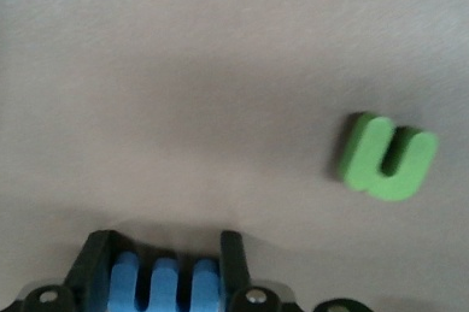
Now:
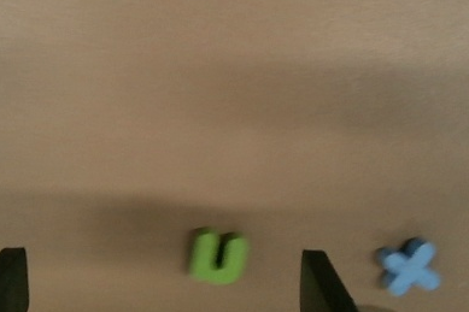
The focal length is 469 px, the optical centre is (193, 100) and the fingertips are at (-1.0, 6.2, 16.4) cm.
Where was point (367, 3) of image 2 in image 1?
out of view
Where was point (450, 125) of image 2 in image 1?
out of view
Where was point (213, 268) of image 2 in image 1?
[379, 174]
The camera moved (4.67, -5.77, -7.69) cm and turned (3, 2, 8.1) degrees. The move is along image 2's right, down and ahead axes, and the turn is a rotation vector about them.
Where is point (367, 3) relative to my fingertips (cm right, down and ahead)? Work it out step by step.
Match in image 1: out of view, so can't triangulate
Estimated depth ~ 21.8 cm
Right of the camera = (x - centre x) * depth / focal length = (367 - 193) * 21.8 / 469 = 8.1 cm
Down from the camera = (y - centre y) * depth / focal length = (3 - 100) * 21.8 / 469 = -4.5 cm
From the fingertips = (right, down, depth) - fingertips = (8.1, -4.5, 21.8) - (-1.0, 6.2, 16.4) = (9.1, -10.7, 5.4) cm
Between the fingers? no
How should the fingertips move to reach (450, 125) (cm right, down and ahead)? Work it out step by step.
Match in image 1: out of view, so can't triangulate
Estimated depth ~ 22.6 cm
Right of the camera = (x - centre x) * depth / focal length = (450 - 193) * 22.6 / 469 = 12.4 cm
Down from the camera = (y - centre y) * depth / focal length = (125 - 100) * 22.6 / 469 = 1.2 cm
From the fingertips = (right, down, depth) - fingertips = (12.4, 1.2, 22.6) - (-1.0, 6.2, 16.4) = (13.4, -5.0, 6.2) cm
Between the fingers? no
